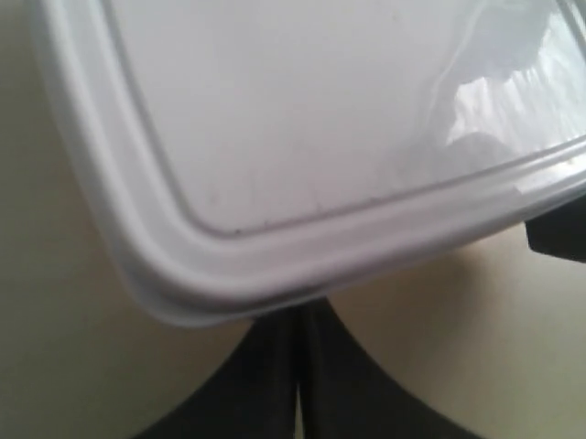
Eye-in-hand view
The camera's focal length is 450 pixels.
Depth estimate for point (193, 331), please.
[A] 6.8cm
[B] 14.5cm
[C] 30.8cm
B
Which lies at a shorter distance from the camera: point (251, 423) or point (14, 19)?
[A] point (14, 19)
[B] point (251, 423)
B
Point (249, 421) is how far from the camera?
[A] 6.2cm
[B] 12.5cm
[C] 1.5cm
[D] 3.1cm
A
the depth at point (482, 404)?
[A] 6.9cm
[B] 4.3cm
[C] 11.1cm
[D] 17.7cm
D
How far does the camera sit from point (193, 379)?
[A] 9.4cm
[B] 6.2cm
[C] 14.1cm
C
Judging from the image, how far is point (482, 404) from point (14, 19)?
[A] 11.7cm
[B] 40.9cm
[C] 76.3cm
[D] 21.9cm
D
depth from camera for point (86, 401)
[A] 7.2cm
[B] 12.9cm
B
